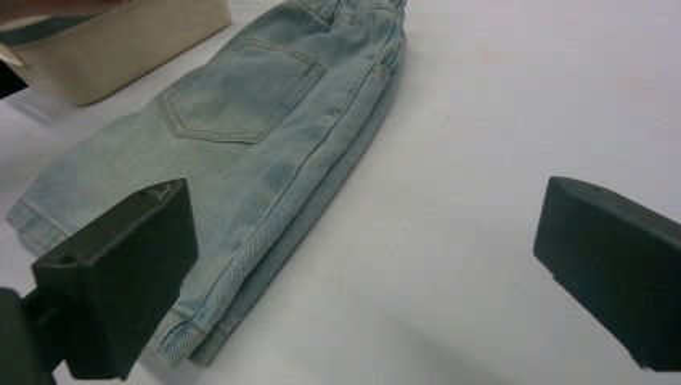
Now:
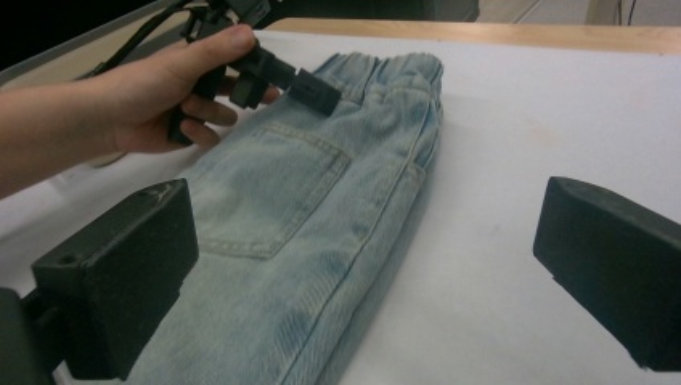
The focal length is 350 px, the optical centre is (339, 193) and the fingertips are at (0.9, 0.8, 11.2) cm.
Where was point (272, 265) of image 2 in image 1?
[258, 148]
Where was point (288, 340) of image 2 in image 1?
[272, 192]
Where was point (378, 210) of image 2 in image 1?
[349, 98]
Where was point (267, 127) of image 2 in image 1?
[246, 42]
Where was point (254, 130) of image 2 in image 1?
[233, 45]
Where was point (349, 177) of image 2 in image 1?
[324, 82]
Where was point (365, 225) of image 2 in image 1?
[338, 108]
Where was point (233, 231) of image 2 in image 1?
[222, 125]
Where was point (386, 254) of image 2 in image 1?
[357, 128]
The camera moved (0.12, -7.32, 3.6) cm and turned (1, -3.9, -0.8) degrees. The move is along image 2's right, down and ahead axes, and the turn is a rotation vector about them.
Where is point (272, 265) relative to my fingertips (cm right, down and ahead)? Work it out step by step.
Same point in image 1: (258, 148)
Lens distortion: small
Corrected for the turn = (258, 148) rotated by (-1, 3.9, 0.8) degrees = (283, 154)
Parallax in y = 154 - 265 = -111 px
Pixels from centre = 154 - 193 = -39 px
Depth = (focal length * move down - pixels from centre * move ahead) / parallax = (350 * (-7.32) - (-39) * 3.6) / (-111) = (-2562 - (-140.4)) / (-111) = -2421.6 / (-111) = 21.8 cm
Right of the camera = (x - centre x) * depth / focal length = (272 - 339) * 21.8 / 350 = -4.2 cm
Down from the camera = (y - centre y) * depth / focal length = (265 - 193) * 21.8 / 350 = 4.5 cm
From the fingertips = (right, down, depth) - fingertips = (-4.2, 4.5, 21.8) - (0.9, 0.8, 11.2) = (-5.1, 3.7, 10.6) cm
Between the fingers? no
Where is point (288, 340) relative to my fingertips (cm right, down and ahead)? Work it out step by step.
Same point in image 1: (272, 192)
Lens distortion: small
Corrected for the turn = (272, 192) rotated by (-1, 3.9, 0.8) degrees = (296, 197)
Parallax in y = 197 - 340 = -143 px
Pixels from centre = 197 - 193 = 4 px
Depth = (focal length * move down - pixels from centre * move ahead) / parallax = (350 * (-7.32) - 4 * 3.6) / (-143) = (-2562 - 14.4) / (-143) = -2576.4 / (-143) = 18.0 cm
Right of the camera = (x - centre x) * depth / focal length = (288 - 339) * 18.0 / 350 = -2.6 cm
Down from the camera = (y - centre y) * depth / focal length = (340 - 193) * 18.0 / 350 = 7.6 cm
From the fingertips = (right, down, depth) - fingertips = (-2.6, 7.6, 18.0) - (0.9, 0.8, 11.2) = (-3.5, 6.8, 6.8) cm
Between the fingers? no
